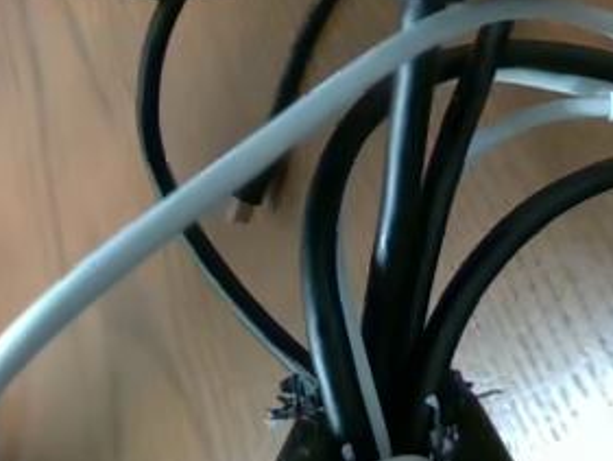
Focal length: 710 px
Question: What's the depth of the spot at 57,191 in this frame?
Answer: 35.5 cm from the camera.

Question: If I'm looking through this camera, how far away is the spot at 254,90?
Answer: Roughly 23.7 cm from the viewpoint.

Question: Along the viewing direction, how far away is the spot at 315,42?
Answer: 21.4 cm or so.

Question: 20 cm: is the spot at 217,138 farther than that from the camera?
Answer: yes

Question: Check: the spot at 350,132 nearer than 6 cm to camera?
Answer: no

